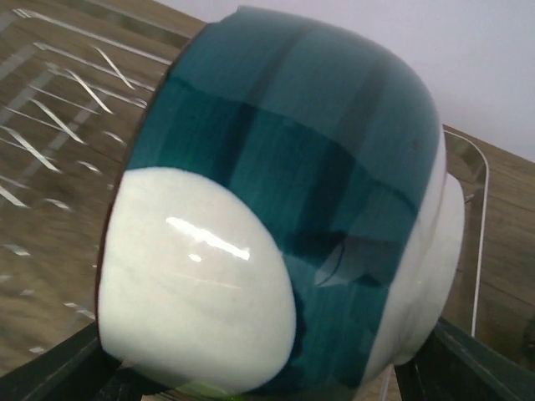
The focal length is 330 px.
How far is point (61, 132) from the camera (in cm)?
32.3
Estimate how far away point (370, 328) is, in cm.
5.3
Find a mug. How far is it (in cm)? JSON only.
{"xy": [282, 237], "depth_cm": 5.0}
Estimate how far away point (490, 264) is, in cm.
29.9
